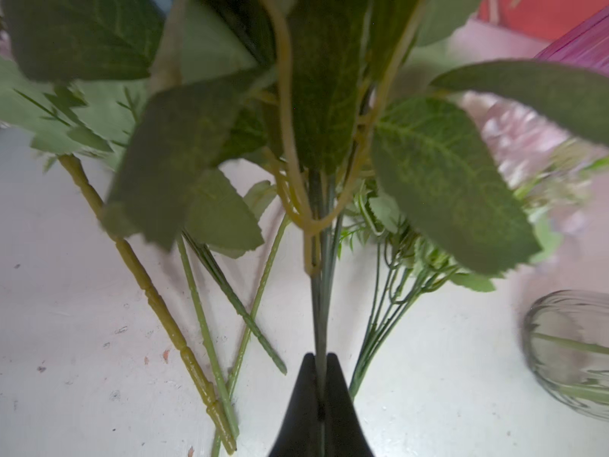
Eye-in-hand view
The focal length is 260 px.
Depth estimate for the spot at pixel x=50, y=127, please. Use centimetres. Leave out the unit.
14.8

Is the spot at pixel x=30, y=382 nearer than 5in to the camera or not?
no

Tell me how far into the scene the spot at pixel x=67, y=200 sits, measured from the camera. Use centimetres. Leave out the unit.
20.2

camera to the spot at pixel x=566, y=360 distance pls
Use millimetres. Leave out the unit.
211

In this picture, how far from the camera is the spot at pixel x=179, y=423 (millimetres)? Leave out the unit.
183

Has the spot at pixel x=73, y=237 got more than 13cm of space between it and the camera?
yes

